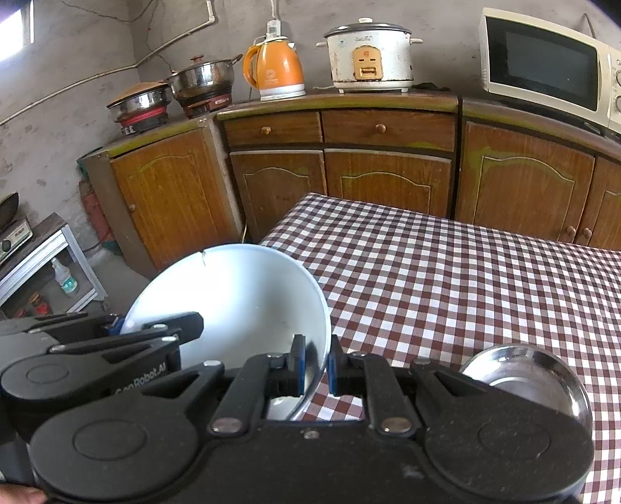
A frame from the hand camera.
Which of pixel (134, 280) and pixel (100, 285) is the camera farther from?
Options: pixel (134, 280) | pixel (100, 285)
pixel (134, 280)
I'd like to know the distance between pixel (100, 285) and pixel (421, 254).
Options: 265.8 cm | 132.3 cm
132.3 cm
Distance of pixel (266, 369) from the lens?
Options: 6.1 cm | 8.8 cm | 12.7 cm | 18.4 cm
8.8 cm
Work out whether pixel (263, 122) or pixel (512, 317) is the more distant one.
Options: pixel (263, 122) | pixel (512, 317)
pixel (263, 122)
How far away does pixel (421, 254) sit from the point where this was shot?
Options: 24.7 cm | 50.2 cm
50.2 cm
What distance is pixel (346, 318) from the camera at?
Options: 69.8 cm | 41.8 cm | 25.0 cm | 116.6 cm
41.8 cm
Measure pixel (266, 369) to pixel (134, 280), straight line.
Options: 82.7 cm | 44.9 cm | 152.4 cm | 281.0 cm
152.4 cm
